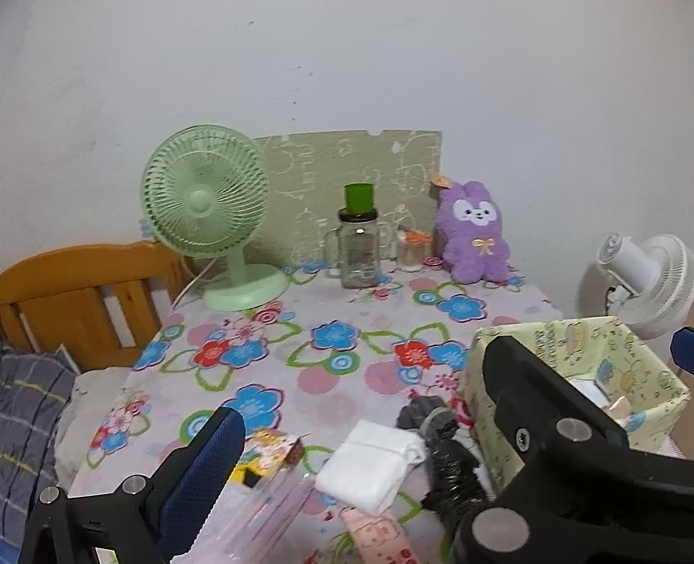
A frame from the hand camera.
Operator: Find the depth of the point at (215, 376). Tell me briefly.
Robot: The point at (215, 376) is at a depth of 448 millimetres.
Operator: From the point at (387, 540), how far is the point at (215, 376)? Answer in a sentence.
Robot: The distance from the point at (387, 540) to the point at (215, 376) is 317 millimetres.
Operator: Find the distance between the point at (432, 271) and the camera. Answer in a sentence.
Robot: The z-distance from the camera to the point at (432, 271) is 706 millimetres.
Operator: Estimate the camera's range to the point at (280, 492). Answer in a sentence.
Robot: As far as I can tell, the point at (280, 492) is 256 millimetres from the camera.
Operator: Is the point at (120, 282) less than 400 millimetres from the camera? Return a boolean.
Robot: False
Operator: need distance the point at (362, 103) to the point at (300, 15)
Answer in a sentence.
Robot: The distance separating the point at (362, 103) and the point at (300, 15) is roughly 239 millimetres.
Operator: Range to the point at (362, 103)? Answer in a sentence.
Robot: The point at (362, 103) lies at roughly 646 millimetres from the camera.
Operator: Camera distance of the point at (387, 540)? Answer in a sentence.
Robot: Measured from the camera, the point at (387, 540) is 225 millimetres away.
